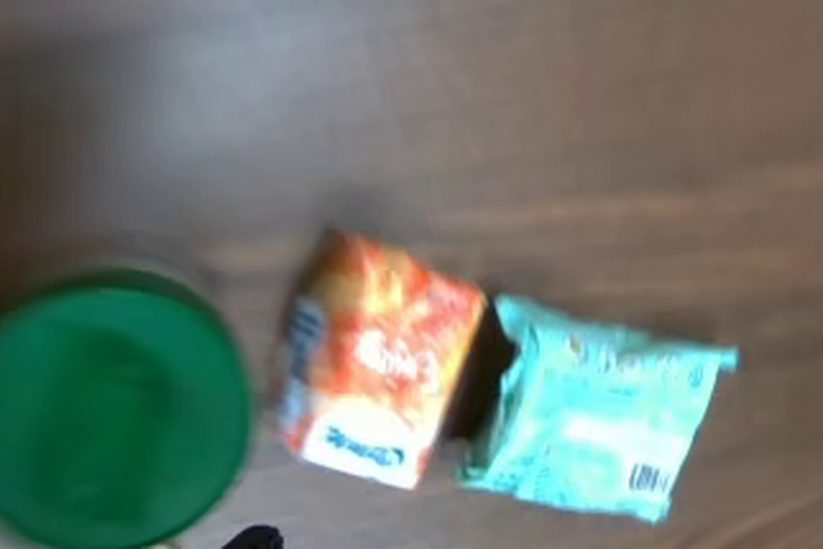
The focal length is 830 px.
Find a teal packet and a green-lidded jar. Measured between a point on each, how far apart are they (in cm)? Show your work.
Teal packet: at (578, 448), depth: about 31.5 cm
Green-lidded jar: at (103, 386), depth: about 18.7 cm
Offset across the image: about 12.4 cm
Depth offset = 31.5 - 18.7 = 12.8 cm
Straight-line distance = sqrt(offset across the image^2 + depth offset^2) = sqrt(12.4^2 + 12.8^2) = 17.8 cm
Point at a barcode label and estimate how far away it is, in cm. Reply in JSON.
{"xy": [647, 481], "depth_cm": 34.0}
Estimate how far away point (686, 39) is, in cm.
32.8
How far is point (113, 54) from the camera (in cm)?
24.8
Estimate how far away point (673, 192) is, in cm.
34.0
